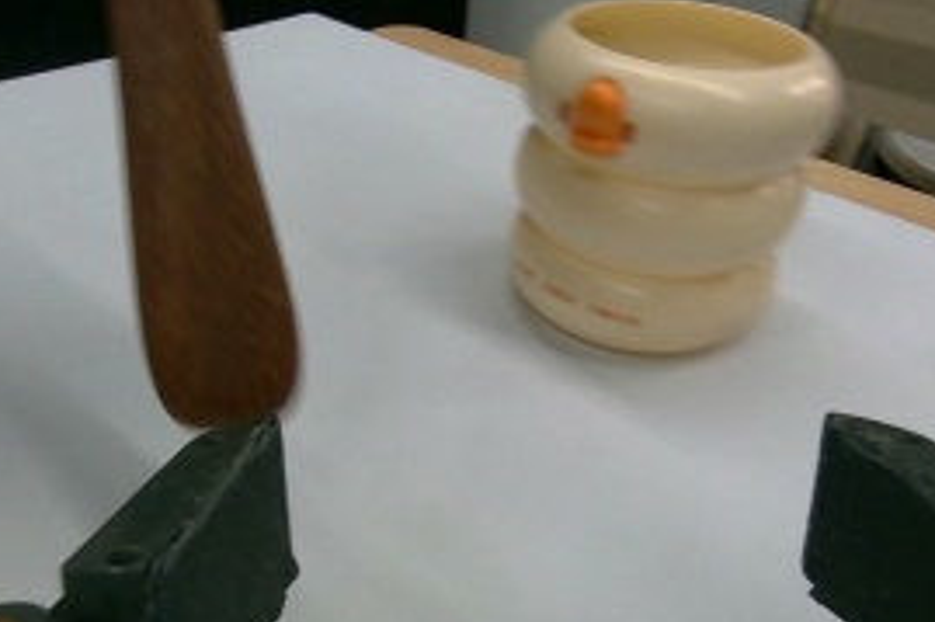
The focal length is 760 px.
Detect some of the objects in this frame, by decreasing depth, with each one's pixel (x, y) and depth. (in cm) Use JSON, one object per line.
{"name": "cream plastic ring", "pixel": [606, 307], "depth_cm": 26.0}
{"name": "cream plastic ring", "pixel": [669, 231], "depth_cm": 24.0}
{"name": "cream plastic ring", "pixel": [648, 88], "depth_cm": 21.5}

